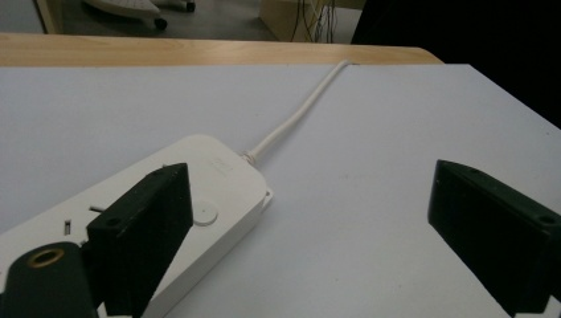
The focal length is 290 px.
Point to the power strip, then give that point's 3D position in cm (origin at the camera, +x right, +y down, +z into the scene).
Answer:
(204,184), at (-4.3, 1.5, 16.4)

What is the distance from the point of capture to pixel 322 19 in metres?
1.504

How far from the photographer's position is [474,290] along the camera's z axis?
0.199 m

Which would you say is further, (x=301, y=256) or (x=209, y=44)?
(x=209, y=44)

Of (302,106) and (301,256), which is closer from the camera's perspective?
(301,256)

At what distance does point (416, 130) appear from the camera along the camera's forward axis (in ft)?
1.064

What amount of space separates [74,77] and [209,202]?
7.23 inches

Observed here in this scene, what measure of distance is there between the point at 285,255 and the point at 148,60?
0.858ft

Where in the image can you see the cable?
[298,113]

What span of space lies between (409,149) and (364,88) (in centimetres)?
10.5

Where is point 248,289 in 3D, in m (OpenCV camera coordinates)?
(-0.018, 0.074, 0.161)

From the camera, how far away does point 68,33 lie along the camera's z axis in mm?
1224

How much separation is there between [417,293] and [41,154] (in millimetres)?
261

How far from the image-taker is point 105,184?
0.149m

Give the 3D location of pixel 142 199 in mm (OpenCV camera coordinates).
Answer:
(-35, 10, 73)

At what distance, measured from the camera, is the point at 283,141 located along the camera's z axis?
0.836 ft

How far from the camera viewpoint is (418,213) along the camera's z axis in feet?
0.773

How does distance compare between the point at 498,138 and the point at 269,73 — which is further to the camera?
the point at 498,138

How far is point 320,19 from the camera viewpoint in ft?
4.904
